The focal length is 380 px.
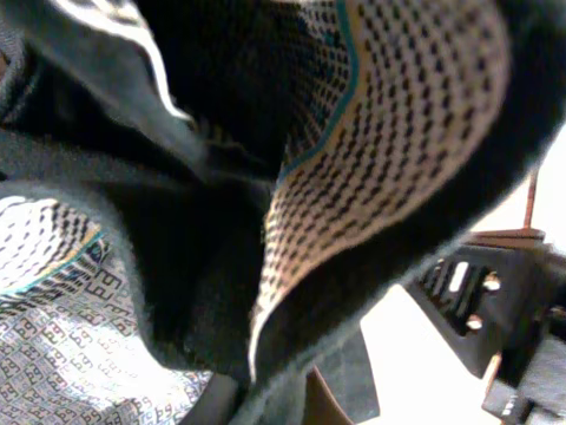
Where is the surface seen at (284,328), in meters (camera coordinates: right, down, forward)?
(0.000, 0.021, 0.069)

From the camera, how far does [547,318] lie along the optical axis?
141 millimetres

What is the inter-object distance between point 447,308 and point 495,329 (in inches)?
1.02

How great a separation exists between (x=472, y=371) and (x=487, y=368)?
0.011 meters

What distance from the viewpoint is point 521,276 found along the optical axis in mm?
154

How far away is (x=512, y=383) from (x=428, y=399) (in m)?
0.198

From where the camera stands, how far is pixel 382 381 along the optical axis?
292 millimetres

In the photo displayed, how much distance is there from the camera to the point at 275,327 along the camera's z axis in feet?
0.232

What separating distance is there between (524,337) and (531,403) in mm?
24

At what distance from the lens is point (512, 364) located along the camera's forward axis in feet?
0.499

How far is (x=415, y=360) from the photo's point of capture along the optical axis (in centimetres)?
29.7

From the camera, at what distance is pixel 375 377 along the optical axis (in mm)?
288

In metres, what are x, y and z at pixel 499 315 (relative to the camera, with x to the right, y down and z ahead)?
(0.090, 0.043, 0.161)

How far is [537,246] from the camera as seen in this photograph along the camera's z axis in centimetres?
15.7

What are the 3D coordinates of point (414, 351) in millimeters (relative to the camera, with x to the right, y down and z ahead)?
(100, 106, 293)

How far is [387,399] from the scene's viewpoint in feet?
0.986

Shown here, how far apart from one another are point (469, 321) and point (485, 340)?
12 millimetres

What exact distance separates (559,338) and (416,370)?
188 millimetres
